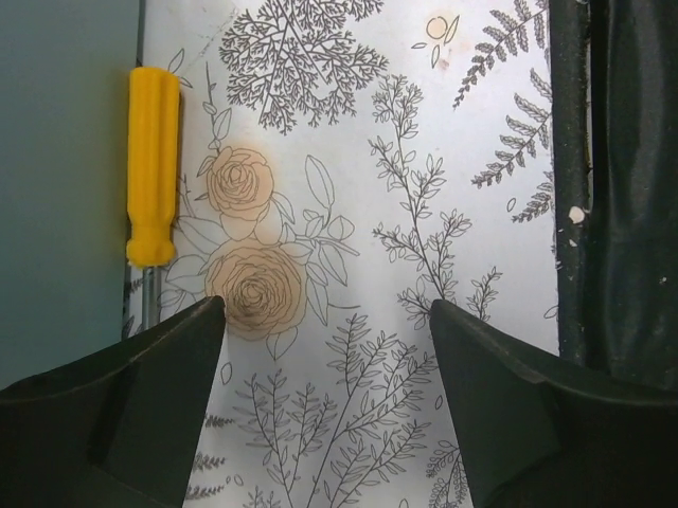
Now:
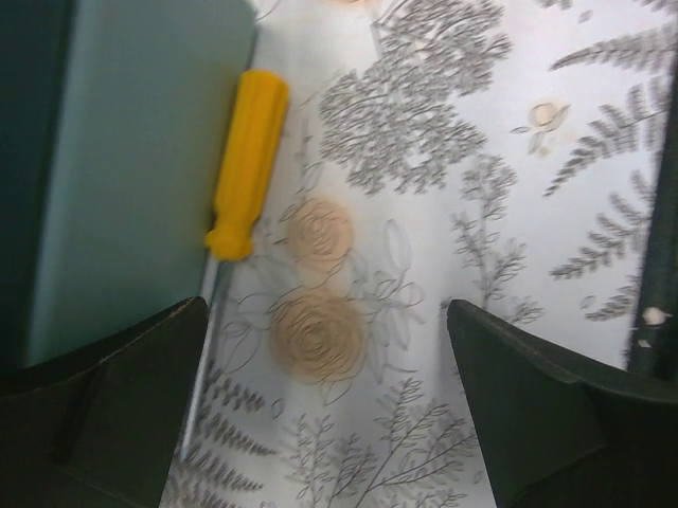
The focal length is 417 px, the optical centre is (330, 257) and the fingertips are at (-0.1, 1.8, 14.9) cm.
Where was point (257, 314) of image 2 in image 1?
[189, 278]
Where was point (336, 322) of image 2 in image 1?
[271, 270]
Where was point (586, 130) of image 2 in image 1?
[479, 37]
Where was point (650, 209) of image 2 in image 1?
[550, 104]
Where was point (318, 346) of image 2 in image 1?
[257, 299]
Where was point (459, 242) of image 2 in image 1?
[379, 167]
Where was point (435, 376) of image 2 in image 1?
[379, 307]
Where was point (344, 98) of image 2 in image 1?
[242, 40]
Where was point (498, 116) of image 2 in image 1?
[395, 36]
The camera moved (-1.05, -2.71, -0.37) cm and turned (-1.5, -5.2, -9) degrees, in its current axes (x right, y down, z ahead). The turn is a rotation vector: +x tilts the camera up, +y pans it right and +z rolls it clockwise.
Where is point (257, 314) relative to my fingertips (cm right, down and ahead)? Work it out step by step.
Same point in image 1: (189, 278)
Lens distortion: small
Without the rotation = (189, 278) rotated by (1.5, 5.2, 9) degrees = (229, 248)
Disparity in y = 248 - 314 = -66 px
Pixels from centre = 248 - 257 = -9 px
Depth = (focal length * move down - pixels from centre * move ahead) / disparity = (417 * (-2.71) - (-9) * (-0.37)) / (-66) = (-1130.07 - 3.33) / (-66) = -1133.4 / (-66) = 17.2 cm
Right of the camera = (x - centre x) * depth / focal length = (257 - 330) * 17.2 / 417 = -3.0 cm
Down from the camera = (y - centre y) * depth / focal length = (314 - 257) * 17.2 / 417 = 2.4 cm
Offset = (right, down, depth) - fingertips = (-3.0, 2.4, 17.2) - (-0.1, 1.8, 14.9) = (-2.9, 0.6, 2.3) cm
Between the fingers? no
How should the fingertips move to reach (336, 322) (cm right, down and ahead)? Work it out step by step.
Same point in image 1: (271, 270)
Lens distortion: small
Without the rotation = (271, 270) rotated by (1.5, 5.2, 9) degrees = (309, 253)
Disparity in y = 253 - 322 = -69 px
Pixels from centre = 253 - 257 = -4 px
Depth = (focal length * move down - pixels from centre * move ahead) / disparity = (417 * (-2.71) - (-4) * (-0.37)) / (-69) = (-1130.07 - 1.48) / (-69) = -1131.55 / (-69) = 16.4 cm
Right of the camera = (x - centre x) * depth / focal length = (336 - 330) * 16.4 / 417 = 0.2 cm
Down from the camera = (y - centre y) * depth / focal length = (322 - 257) * 16.4 / 417 = 2.6 cm
Offset = (right, down, depth) - fingertips = (0.2, 2.6, 16.4) - (-0.1, 1.8, 14.9) = (0.3, 0.8, 1.5) cm
Between the fingers? maybe
